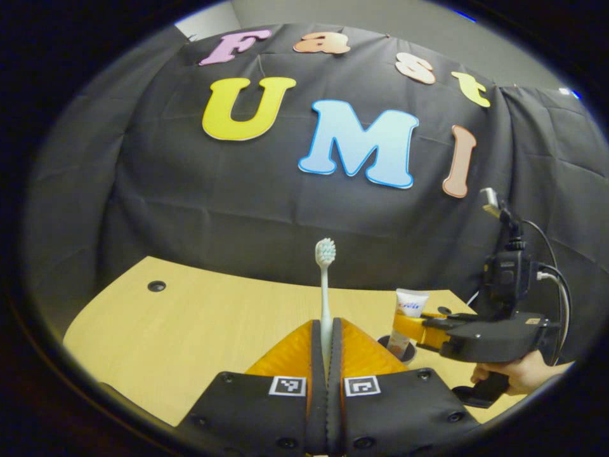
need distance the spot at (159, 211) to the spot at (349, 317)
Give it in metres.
Just about 0.779 m.
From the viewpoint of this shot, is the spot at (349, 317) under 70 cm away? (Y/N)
Y.
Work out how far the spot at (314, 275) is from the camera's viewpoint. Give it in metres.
Close to 0.672 m.
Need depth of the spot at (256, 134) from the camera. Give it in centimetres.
57.1 cm from the camera.
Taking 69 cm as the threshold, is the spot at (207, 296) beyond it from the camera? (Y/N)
N.
